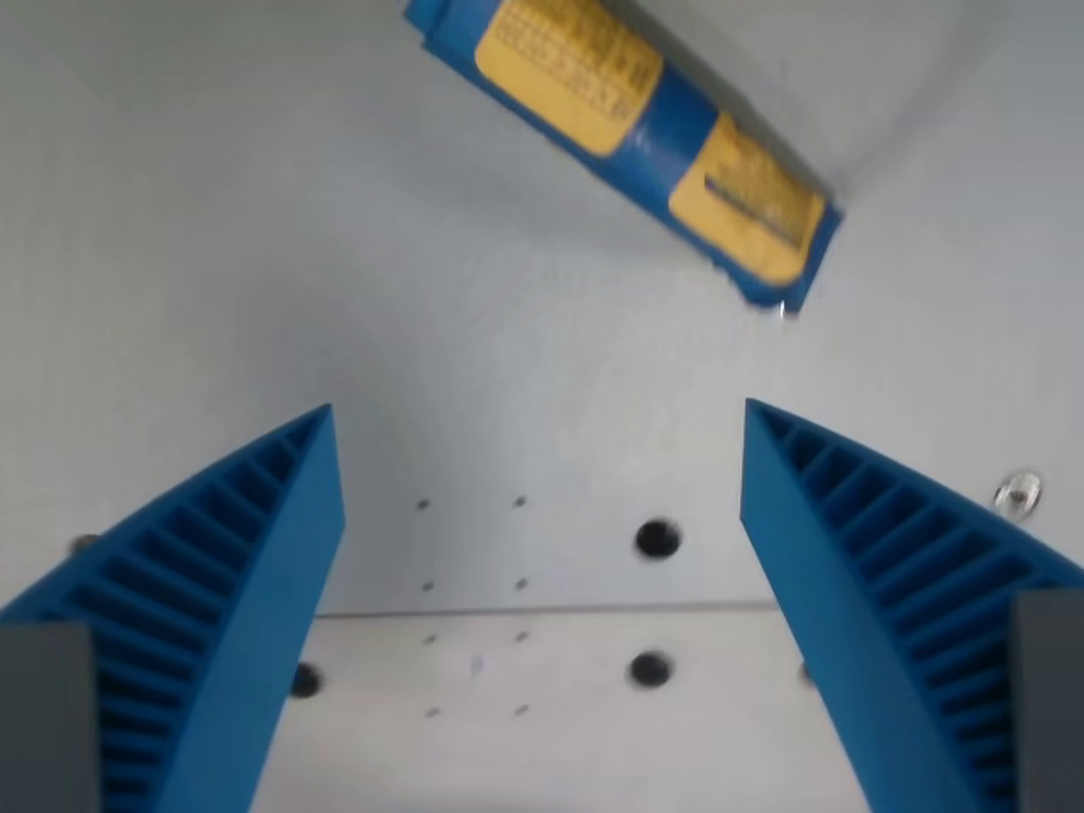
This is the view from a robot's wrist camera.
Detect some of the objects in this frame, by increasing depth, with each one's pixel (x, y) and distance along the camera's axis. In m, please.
1. blue and yellow tube: [583, 78], 0.291 m
2. small metal screw: [1018, 495], 0.381 m

